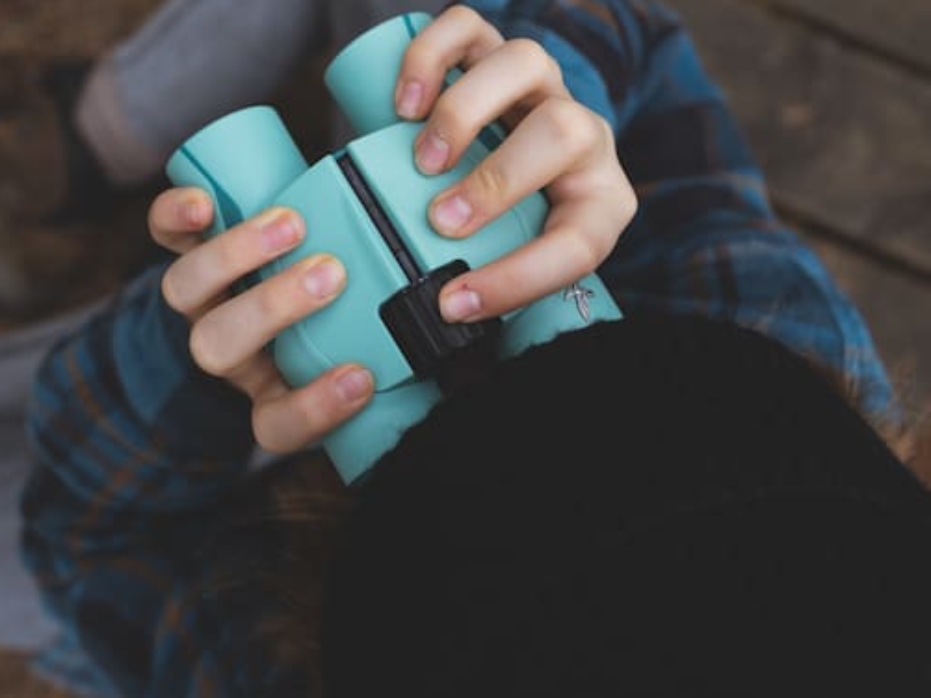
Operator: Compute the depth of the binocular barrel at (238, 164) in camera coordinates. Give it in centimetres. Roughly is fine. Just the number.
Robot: 53
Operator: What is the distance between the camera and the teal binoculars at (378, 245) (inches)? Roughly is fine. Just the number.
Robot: 20
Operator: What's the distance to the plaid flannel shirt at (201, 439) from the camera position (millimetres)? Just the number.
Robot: 655
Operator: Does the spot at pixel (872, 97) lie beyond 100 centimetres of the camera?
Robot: no
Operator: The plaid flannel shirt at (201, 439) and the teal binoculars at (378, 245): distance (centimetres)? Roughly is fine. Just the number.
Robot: 18
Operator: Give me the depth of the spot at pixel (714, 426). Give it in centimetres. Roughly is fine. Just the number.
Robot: 47
